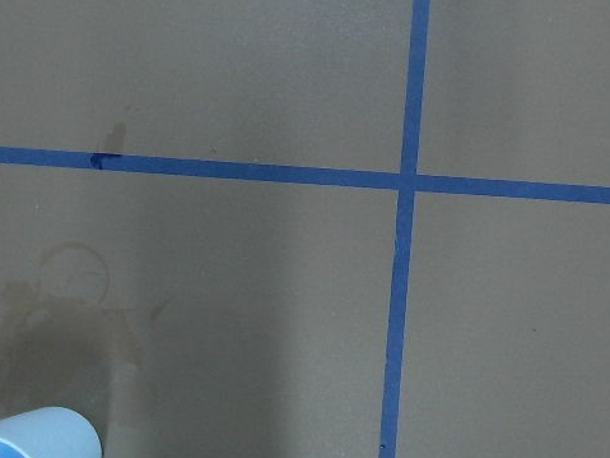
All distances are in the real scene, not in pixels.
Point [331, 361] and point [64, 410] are 16.6 cm apart.
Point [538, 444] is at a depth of 35.0 cm.
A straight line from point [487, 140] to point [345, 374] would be 16.6 cm long.
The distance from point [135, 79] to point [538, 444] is 33.2 cm.
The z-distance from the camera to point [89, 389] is 36.7 cm.
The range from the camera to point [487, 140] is 35.3 cm.
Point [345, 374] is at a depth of 35.7 cm.
